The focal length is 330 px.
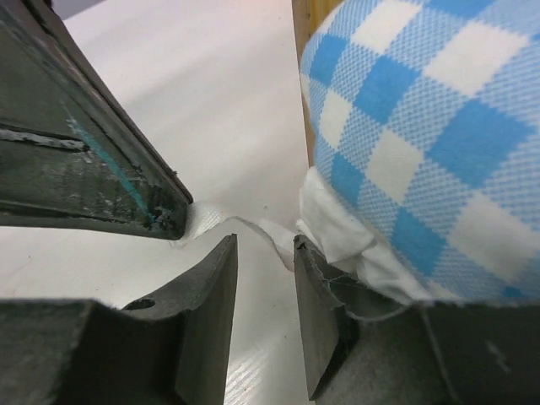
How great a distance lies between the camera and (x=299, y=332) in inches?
6.79

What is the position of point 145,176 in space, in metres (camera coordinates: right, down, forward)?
(-0.035, -0.008, 0.094)

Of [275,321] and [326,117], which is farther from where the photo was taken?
[275,321]

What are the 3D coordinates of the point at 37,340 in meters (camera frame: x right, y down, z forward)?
(-0.022, 0.013, 0.031)

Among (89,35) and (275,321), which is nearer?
(275,321)

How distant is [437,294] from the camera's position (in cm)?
5.6

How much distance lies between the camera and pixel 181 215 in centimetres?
9.8

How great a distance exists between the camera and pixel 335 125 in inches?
2.77

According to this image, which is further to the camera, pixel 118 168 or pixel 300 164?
pixel 300 164

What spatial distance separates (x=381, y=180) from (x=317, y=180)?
0.02 meters

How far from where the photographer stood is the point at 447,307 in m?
0.03

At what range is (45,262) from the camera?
22.7 centimetres

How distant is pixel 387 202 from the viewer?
0.201 feet

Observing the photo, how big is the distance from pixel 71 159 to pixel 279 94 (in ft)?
0.70

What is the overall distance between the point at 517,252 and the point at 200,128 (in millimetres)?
254

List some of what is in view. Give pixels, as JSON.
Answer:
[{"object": "white tie", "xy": [252, 226]}]

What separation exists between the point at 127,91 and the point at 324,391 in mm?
322

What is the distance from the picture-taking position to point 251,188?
0.23 metres
